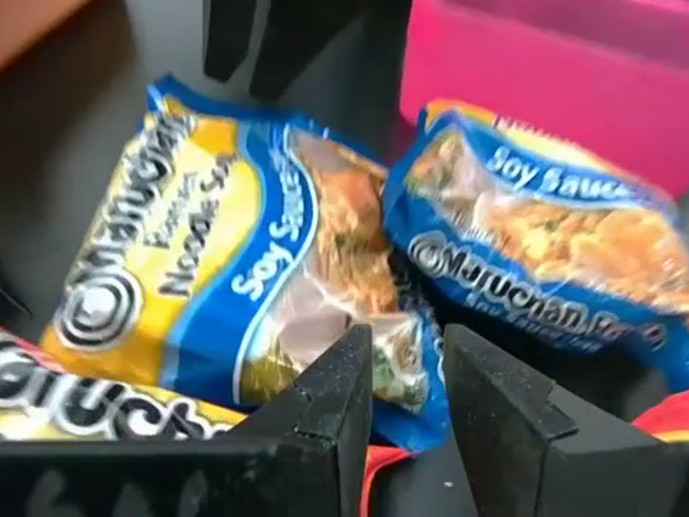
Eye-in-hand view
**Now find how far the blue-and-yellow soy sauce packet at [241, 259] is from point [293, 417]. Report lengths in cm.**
6.7 centimetres

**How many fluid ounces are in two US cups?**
Two US cups hold 16 US fluid ounces.

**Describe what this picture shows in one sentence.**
Packets of Maruchan noodles lie on a dark surface near a pink container, with black gripper fingers in view at the bottom.

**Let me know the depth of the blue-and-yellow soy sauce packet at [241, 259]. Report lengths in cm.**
12.4 centimetres

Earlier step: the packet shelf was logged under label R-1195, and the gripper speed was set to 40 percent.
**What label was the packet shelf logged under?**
R-1195

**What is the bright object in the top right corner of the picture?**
It is a bright pink container that looks like plastic.

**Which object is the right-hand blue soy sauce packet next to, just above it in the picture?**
The pink container

